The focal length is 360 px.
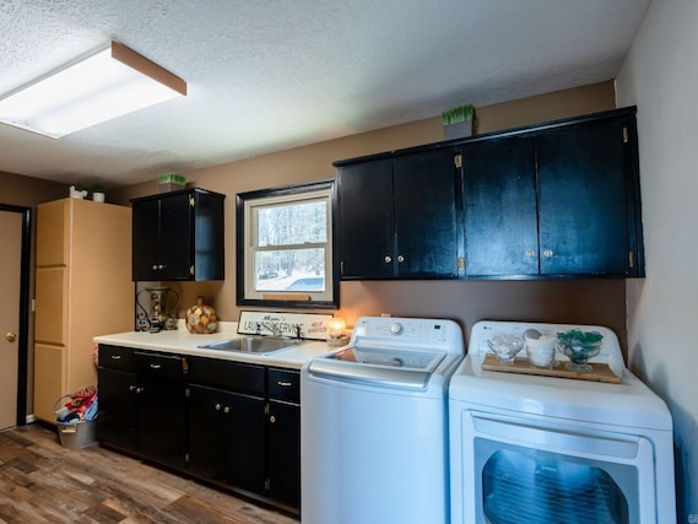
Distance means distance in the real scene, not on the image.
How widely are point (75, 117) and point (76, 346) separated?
6.64ft

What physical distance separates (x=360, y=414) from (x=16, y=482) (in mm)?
2532

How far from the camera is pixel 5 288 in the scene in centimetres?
321

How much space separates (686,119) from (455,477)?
1.46 meters

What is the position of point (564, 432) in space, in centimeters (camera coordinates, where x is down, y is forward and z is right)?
(58, 122, 73)

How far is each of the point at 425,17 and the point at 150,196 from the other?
105 inches

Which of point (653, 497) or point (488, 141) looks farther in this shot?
point (488, 141)

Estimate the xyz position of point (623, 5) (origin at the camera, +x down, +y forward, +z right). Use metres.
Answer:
(-0.97, 1.36, 1.04)

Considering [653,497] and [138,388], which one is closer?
[653,497]

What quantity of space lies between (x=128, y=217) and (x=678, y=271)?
13.3 feet

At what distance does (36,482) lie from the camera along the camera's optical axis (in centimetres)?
235

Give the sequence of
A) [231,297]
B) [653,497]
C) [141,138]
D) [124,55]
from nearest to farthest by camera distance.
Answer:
[653,497], [124,55], [141,138], [231,297]

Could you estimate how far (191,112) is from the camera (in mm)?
2166

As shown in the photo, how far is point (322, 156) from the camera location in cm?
267

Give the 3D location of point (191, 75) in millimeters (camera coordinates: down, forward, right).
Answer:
(-934, 1775, -786)

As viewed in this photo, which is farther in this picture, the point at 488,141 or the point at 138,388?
the point at 138,388

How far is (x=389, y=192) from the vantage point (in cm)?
206

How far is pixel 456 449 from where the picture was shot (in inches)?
54.9

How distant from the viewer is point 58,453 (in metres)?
2.76

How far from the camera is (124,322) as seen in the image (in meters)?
3.41

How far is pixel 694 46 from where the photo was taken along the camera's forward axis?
1054 millimetres

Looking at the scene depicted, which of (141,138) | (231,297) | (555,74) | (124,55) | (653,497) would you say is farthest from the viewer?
(231,297)

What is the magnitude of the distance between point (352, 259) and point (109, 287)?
8.35ft
